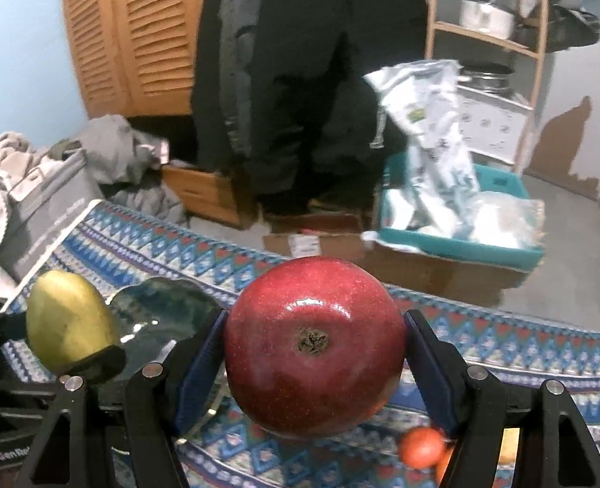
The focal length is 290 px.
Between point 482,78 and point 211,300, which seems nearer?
point 211,300

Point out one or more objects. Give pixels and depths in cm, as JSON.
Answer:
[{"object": "patterned blue tablecloth", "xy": [540, 353], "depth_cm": 27.4}, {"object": "red apple", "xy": [313, 344], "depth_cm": 8.2}, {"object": "pear", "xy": [71, 321], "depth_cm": 12.3}, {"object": "plate", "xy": [161, 305], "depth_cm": 37.9}]

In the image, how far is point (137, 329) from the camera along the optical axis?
37.0 cm

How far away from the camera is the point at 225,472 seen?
215mm

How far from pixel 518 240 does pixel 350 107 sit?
0.440 m

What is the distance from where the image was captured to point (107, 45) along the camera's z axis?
63.5cm

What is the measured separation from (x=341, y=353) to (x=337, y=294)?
0.061 feet

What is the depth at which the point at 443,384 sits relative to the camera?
2.56 inches

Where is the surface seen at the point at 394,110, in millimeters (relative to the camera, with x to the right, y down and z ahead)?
(160, -228, 441)

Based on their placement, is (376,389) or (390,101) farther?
(390,101)

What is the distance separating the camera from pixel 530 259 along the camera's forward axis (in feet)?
1.416

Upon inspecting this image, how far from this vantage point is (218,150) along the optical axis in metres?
0.664

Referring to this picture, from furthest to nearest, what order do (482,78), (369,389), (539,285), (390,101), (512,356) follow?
(539,285), (482,78), (390,101), (512,356), (369,389)

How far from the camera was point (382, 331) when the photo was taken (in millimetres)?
86

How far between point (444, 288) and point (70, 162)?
876 millimetres

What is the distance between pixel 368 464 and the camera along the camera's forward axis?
23.6 centimetres

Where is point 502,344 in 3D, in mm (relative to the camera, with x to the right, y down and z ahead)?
(263, 133, 297)

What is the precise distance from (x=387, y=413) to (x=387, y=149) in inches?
20.44
